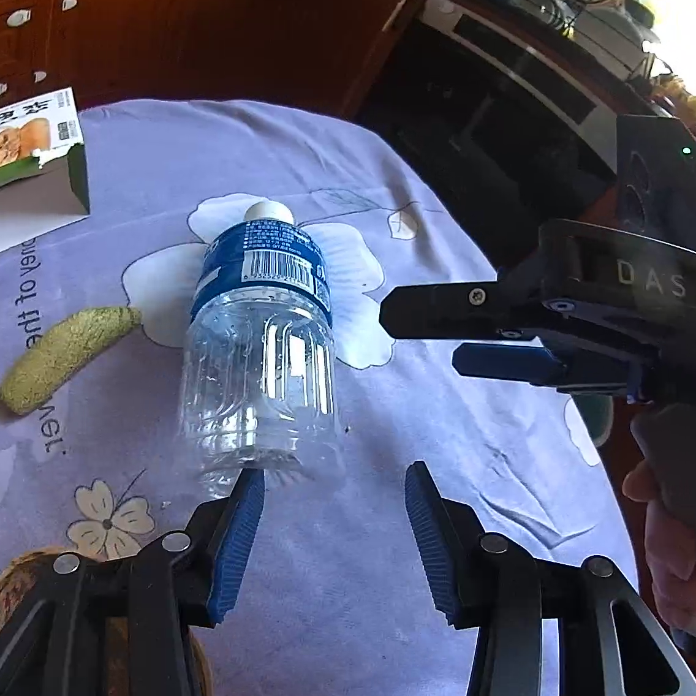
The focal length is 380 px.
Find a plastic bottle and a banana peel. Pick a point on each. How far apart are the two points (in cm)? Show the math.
Plastic bottle: pixel (255, 394), depth ~ 11.5 cm
Banana peel: pixel (85, 333), depth ~ 15.3 cm
Gap in the image plane ~ 9.9 cm
Depth gap = 15.3 - 11.5 = 3.8 cm
Total distance = sqrt(gap in the image plane**2 + depth gap**2) = sqrt(9.9**2 + 3.8**2) = 10.6 cm
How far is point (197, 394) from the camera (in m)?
0.11
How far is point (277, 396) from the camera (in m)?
0.12
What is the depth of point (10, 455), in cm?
12.6
